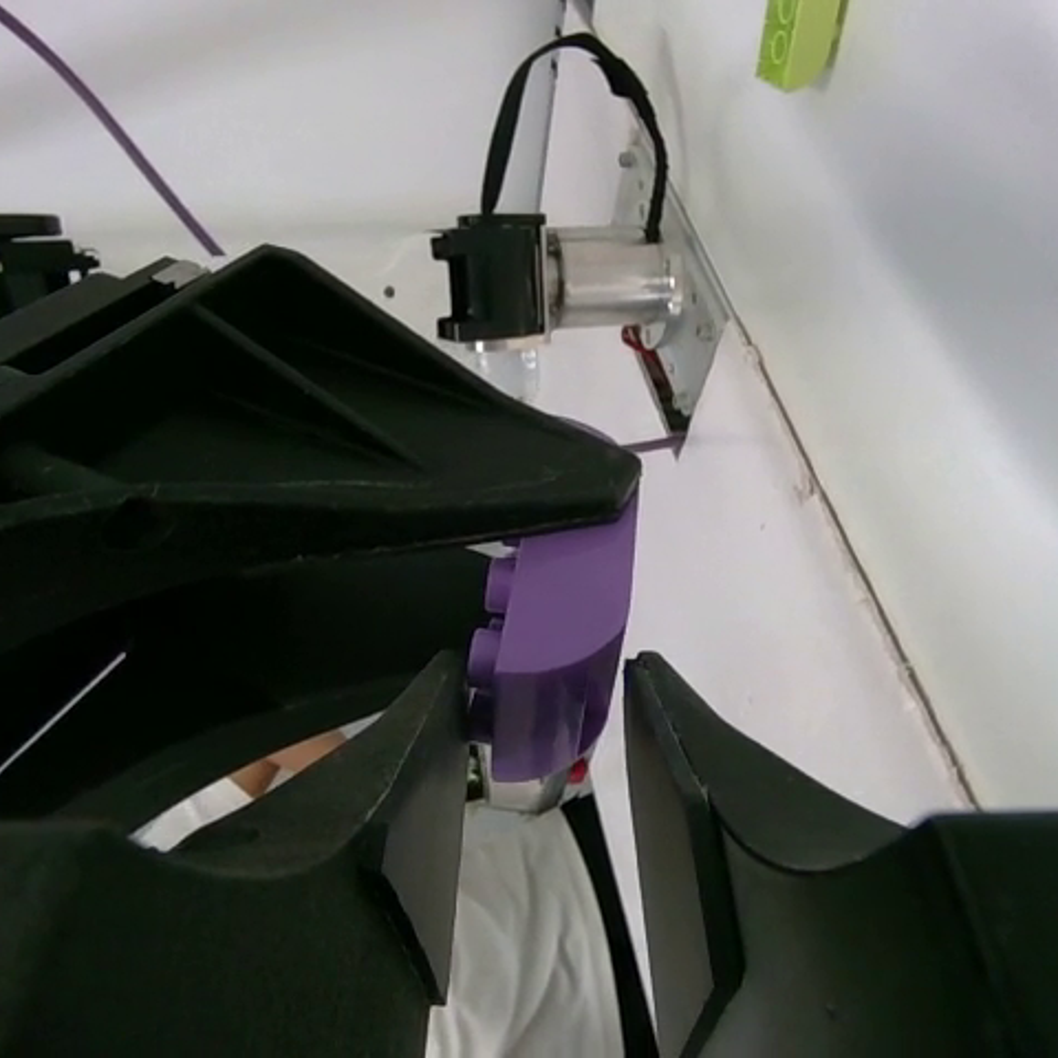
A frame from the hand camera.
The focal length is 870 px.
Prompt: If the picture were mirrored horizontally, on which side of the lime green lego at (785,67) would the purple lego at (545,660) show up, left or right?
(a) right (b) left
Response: a

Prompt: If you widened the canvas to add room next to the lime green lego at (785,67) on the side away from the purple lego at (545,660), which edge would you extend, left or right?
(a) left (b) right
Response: b

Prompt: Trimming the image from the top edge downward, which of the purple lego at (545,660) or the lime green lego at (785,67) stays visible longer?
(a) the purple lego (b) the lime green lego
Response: a

